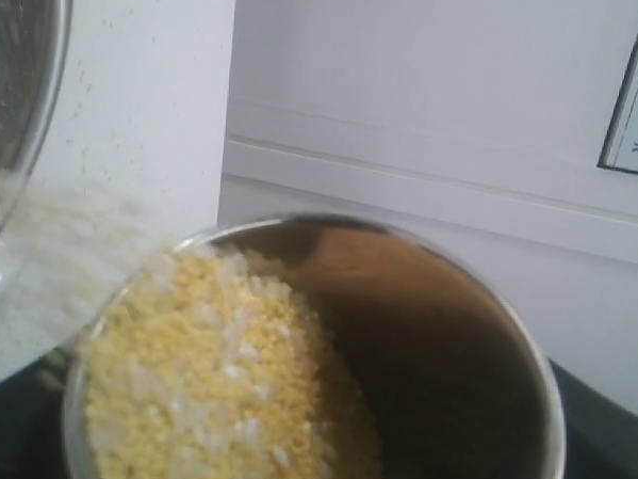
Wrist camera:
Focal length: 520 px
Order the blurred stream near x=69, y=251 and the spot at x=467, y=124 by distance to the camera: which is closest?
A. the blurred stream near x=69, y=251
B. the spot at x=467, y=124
A
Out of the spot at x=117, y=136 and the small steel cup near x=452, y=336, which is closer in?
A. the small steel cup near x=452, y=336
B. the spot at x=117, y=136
A
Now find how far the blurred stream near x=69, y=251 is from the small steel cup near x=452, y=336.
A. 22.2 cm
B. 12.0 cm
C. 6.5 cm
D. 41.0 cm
A
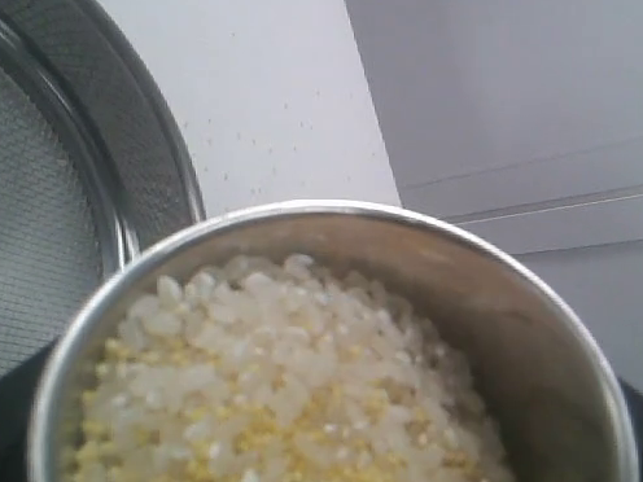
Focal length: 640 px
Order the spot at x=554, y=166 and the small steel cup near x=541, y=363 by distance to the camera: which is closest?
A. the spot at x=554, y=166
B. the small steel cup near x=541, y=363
B
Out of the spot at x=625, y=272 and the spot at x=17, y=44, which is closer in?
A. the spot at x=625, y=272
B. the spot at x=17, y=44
B
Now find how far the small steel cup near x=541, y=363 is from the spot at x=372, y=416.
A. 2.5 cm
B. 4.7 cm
A
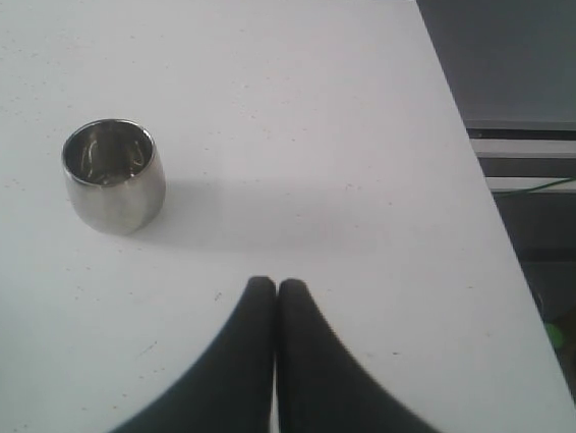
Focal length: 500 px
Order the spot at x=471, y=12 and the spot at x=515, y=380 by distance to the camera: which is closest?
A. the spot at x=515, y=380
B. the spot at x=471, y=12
A
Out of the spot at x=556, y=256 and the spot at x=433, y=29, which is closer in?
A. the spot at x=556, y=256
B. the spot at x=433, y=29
B
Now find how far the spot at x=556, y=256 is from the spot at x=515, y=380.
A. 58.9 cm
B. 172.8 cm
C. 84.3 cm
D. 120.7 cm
D
